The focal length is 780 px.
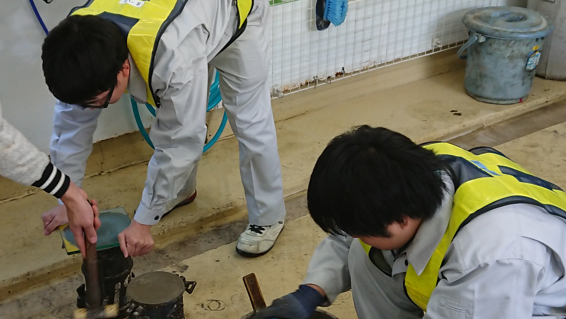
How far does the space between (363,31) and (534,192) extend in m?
2.33

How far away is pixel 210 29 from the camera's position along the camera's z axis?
7.65 ft

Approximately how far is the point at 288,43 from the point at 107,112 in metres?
0.95

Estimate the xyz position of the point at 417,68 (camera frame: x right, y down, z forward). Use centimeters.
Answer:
(72, -49, 432)

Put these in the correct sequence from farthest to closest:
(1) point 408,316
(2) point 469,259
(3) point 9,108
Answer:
(3) point 9,108 > (1) point 408,316 > (2) point 469,259

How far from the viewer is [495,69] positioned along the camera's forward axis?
13.1ft

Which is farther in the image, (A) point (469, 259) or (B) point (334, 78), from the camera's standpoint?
(B) point (334, 78)

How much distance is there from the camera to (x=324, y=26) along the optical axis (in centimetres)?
370

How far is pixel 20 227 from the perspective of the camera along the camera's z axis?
9.51ft

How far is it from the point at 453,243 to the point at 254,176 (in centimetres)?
126

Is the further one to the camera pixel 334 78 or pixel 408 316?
pixel 334 78

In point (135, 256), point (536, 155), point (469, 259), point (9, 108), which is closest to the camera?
point (469, 259)

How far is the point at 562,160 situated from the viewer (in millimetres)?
3529

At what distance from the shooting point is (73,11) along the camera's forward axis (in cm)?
221

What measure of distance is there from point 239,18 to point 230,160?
43.9 inches

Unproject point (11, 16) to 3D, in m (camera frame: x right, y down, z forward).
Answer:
(-0.99, -0.52, 2.78)

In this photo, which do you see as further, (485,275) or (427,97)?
(427,97)

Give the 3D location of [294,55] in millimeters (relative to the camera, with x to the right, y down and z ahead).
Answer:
(50, -489, 3703)

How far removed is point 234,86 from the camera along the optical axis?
2668mm

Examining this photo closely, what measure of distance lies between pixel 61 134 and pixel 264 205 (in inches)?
30.8

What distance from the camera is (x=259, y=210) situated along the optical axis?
2829 mm

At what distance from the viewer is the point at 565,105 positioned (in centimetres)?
413
